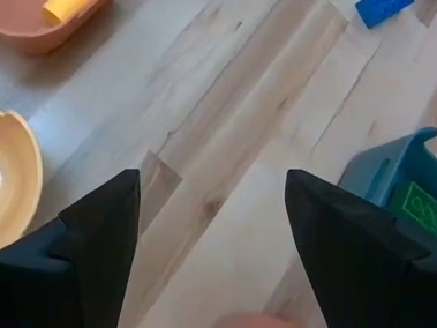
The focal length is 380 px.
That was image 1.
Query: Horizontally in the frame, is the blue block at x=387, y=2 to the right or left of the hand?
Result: Right.
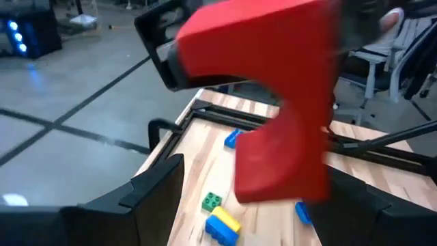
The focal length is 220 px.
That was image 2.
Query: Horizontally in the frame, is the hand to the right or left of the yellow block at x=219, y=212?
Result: Right.
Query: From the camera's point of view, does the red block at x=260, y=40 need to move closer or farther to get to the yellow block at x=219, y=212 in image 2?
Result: Farther.
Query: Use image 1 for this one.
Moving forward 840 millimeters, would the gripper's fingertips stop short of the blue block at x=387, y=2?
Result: No.
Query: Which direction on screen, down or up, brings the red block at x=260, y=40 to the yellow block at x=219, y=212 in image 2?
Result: Down.
